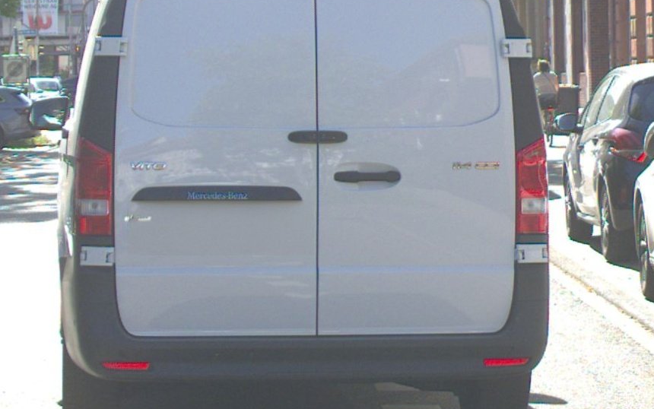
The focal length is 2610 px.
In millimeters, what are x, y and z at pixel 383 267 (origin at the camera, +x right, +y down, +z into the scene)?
(206, 228, 9517)

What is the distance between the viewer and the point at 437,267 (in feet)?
31.3

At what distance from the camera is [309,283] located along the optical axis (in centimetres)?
951

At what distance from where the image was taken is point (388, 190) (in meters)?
9.48

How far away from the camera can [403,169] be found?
9.51 metres

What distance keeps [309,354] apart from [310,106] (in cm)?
90

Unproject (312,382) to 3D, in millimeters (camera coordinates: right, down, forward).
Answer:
(-54, 636, 9423)

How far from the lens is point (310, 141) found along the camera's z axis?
950cm

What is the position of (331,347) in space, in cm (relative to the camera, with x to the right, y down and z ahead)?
(2, 52, 953)

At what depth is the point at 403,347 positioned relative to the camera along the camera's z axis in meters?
9.55

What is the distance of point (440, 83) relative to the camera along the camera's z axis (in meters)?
9.58

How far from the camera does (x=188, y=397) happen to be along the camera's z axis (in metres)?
10.1

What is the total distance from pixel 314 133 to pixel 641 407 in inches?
108

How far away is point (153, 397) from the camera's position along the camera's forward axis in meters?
10.1
